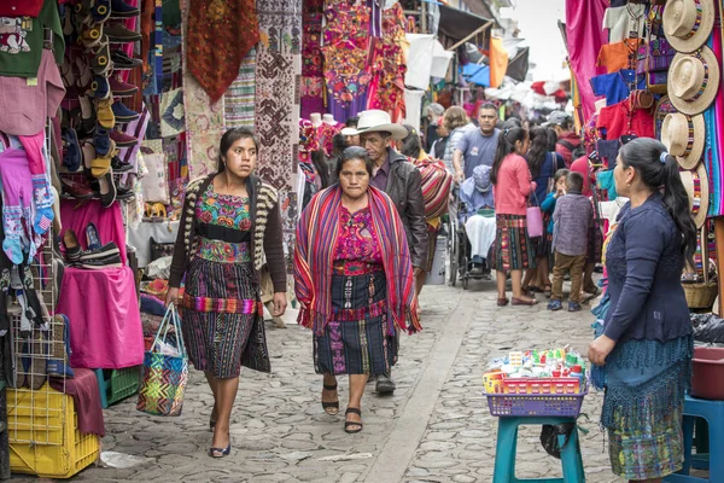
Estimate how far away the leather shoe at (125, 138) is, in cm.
684.8
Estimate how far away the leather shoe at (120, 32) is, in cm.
668.0
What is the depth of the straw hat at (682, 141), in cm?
696.5
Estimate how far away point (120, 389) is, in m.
7.559
